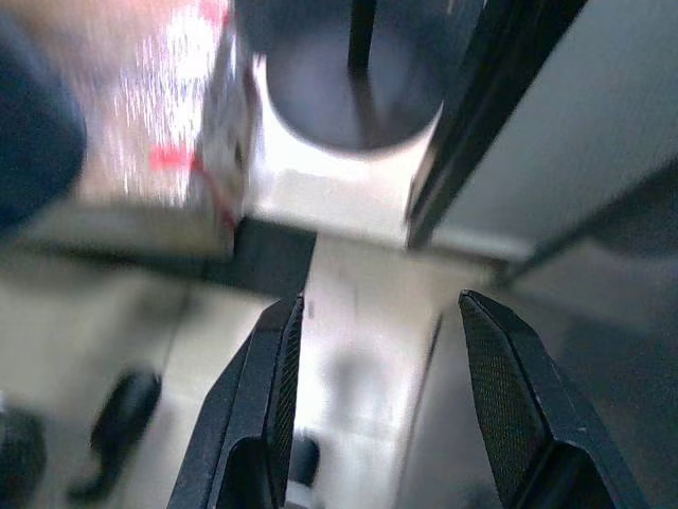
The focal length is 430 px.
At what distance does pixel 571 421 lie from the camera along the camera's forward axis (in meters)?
0.07

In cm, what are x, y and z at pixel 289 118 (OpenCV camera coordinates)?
(-9.2, -22.5, 74.3)

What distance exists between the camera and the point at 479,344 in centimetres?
9.8

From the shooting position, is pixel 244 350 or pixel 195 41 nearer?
pixel 244 350

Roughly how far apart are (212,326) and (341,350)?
214 millimetres

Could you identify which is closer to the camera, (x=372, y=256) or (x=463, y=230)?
(x=463, y=230)

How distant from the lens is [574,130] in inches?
14.89

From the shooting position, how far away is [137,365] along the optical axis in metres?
0.66

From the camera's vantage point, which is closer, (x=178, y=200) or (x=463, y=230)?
(x=178, y=200)

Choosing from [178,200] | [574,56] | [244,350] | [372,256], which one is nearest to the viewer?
[244,350]

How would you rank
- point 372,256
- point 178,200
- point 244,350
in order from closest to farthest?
point 244,350 → point 178,200 → point 372,256

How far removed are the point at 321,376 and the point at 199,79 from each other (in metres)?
0.47

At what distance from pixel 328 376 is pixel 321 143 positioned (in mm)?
390

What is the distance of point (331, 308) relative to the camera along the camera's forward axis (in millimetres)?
706

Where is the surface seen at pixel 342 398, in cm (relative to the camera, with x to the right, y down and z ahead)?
(0.0, 23.9, 67.5)

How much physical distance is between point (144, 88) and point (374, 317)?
0.47 meters

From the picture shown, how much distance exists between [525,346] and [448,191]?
464 mm

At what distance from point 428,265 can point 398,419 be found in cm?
25.7

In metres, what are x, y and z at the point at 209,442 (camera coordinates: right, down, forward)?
(-0.021, 0.030, 0.066)

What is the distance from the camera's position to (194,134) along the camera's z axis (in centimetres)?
50.2

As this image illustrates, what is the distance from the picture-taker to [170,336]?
0.68m

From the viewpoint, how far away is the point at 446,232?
0.61 meters

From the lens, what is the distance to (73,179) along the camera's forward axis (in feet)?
1.54
